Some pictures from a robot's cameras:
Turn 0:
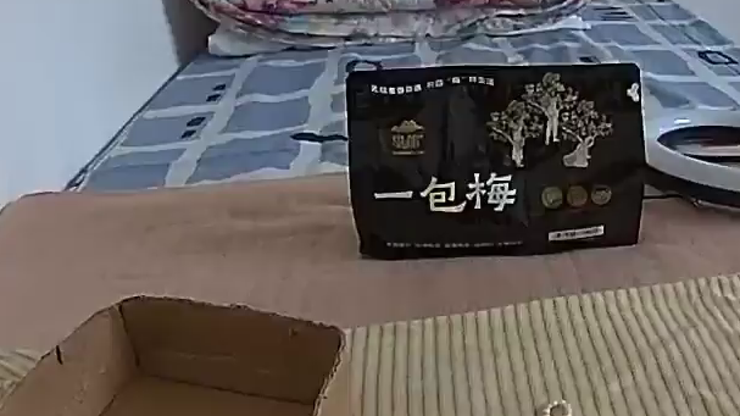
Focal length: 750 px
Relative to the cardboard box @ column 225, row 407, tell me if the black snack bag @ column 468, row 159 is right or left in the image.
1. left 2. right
2
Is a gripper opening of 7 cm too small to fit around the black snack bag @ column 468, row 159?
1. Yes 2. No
1
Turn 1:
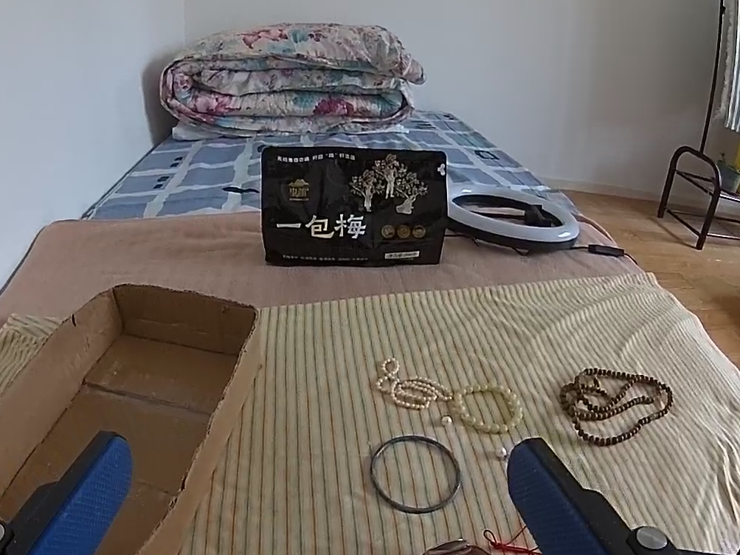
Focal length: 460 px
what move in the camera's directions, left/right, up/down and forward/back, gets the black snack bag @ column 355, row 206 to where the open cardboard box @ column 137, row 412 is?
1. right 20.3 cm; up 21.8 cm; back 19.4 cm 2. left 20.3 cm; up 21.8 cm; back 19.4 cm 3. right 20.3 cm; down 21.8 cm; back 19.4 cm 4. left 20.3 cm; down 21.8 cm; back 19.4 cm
4
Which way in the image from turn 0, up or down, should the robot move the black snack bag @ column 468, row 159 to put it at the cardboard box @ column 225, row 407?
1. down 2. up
1
